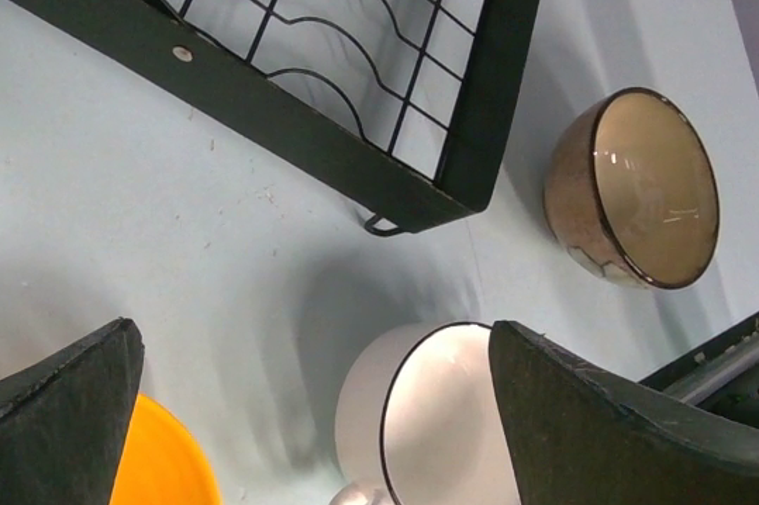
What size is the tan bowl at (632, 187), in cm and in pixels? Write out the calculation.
Actual size: about 12.6 cm
Opposite edges: (632, 89), (632, 284)
Apparent size = 284 - 89 = 195 px
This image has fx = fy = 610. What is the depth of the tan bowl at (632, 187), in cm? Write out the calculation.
Distance from the camera = focal length * actual size / apparent size = 610 * 12.6 / 195 = 39.4 cm
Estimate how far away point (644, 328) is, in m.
0.456
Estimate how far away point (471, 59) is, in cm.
36.6
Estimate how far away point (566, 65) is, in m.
0.453
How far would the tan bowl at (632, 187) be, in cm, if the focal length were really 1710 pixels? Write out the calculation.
Distance from the camera = focal length * actual size / apparent size = 1710 * 12.6 / 195 = 110.5 cm
